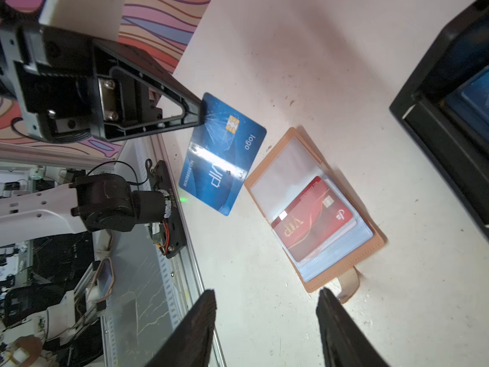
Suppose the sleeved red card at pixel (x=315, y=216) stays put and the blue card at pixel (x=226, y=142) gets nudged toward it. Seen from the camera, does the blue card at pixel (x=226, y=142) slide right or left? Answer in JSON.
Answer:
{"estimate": "right"}
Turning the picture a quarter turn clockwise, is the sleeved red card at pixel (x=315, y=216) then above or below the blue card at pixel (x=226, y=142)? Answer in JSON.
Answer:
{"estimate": "below"}
